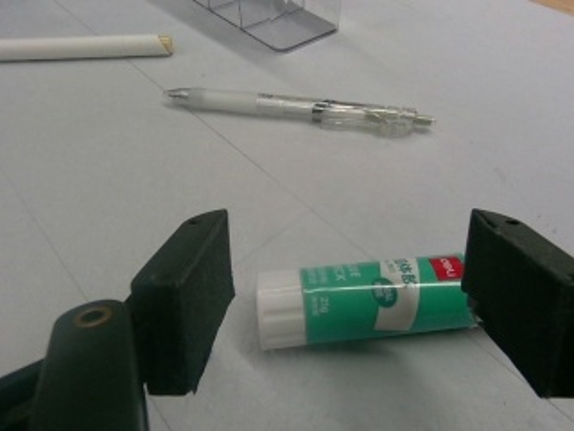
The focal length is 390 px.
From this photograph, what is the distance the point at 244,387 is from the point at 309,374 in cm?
2.2

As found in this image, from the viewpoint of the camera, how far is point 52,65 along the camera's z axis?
255 mm

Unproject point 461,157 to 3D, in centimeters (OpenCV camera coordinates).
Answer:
(9.1, -3.0, 19.7)

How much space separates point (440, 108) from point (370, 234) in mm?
105

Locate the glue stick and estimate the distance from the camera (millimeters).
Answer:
(365,300), 121 millimeters

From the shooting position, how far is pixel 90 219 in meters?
0.175

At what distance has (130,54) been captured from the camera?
25.8cm

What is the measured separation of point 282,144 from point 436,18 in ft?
0.622

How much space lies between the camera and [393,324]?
0.122 m

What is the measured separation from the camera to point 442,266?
126mm

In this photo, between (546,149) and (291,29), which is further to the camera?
(291,29)

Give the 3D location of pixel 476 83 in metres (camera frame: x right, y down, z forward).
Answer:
(0.120, -0.084, 0.238)

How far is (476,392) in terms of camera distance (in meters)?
0.125

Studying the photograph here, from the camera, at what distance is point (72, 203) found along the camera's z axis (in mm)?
181

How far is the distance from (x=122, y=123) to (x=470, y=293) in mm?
196

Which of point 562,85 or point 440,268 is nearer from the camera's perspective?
point 440,268

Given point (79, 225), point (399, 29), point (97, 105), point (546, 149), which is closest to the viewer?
point (79, 225)

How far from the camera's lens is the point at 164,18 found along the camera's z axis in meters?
0.296
